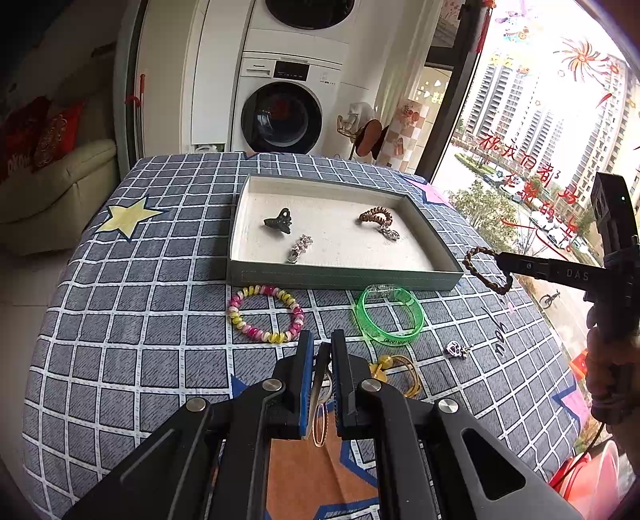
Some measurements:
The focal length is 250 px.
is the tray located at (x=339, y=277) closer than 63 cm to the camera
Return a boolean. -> True
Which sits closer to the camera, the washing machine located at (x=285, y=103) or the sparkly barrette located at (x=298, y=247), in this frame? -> The sparkly barrette.
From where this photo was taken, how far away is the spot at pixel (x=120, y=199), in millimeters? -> Roughly 305 mm.
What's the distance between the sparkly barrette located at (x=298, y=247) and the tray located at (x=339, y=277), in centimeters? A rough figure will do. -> Roughly 7 cm.
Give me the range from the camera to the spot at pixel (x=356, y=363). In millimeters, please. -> Roughly 92 mm.
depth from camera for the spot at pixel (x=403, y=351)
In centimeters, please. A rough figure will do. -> Roughly 23 cm.
